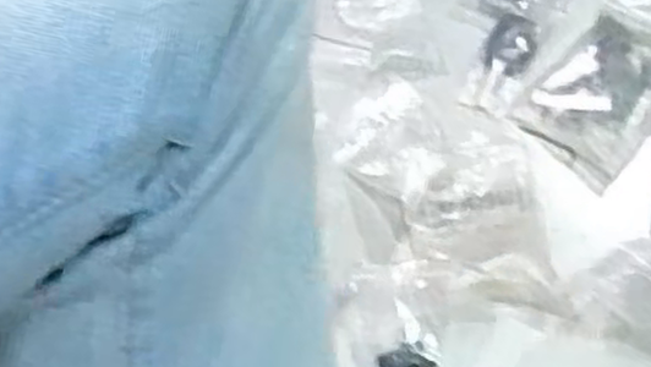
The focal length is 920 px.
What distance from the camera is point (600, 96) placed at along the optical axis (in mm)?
700

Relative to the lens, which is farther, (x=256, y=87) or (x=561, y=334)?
(x=561, y=334)

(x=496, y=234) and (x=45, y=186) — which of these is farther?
(x=496, y=234)

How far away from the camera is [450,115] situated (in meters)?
0.696

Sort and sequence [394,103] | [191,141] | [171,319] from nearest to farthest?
[191,141] → [171,319] → [394,103]

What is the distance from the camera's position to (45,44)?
0.804 feet

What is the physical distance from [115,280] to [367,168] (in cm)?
39.2

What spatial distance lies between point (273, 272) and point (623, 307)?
0.321 m

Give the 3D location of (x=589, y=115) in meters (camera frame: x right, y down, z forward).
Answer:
(0.199, -0.052, 0.697)

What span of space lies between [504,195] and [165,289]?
0.407 metres

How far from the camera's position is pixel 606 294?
0.598 m

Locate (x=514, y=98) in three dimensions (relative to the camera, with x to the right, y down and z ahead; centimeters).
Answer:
(14.5, -6.5, 70.5)

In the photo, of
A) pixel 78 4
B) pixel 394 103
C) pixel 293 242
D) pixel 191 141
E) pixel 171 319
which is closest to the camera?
pixel 78 4

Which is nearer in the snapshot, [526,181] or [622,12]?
[526,181]

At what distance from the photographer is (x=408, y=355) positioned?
59.5cm

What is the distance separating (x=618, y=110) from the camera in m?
0.695

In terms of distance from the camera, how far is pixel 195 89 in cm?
26.2

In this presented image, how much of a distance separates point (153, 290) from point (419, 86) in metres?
0.447

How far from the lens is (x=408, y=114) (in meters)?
0.692

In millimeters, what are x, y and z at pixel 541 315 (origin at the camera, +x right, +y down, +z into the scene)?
(146, 89, 629)

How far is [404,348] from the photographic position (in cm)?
59.6

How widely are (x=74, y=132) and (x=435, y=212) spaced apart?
438 millimetres

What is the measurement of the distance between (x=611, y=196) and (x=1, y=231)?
511mm
